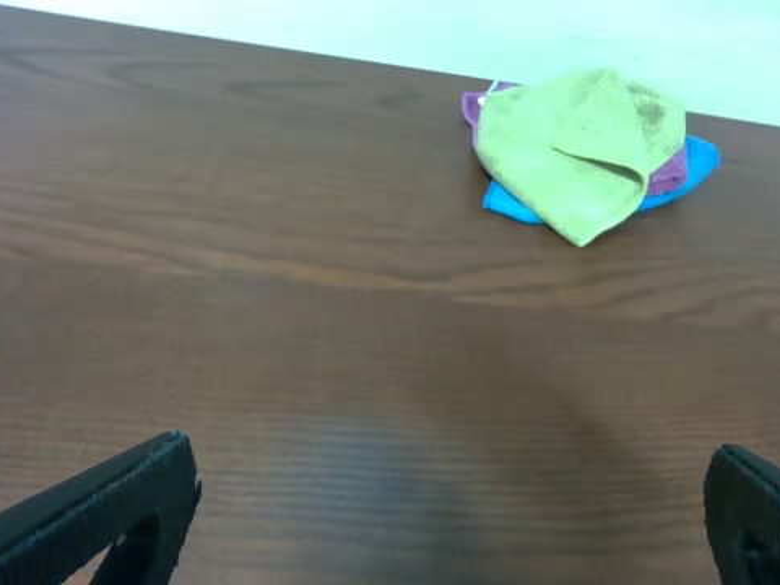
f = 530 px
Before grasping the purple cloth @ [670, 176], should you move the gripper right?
Yes.
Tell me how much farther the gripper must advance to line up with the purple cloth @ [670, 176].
34.2 cm.
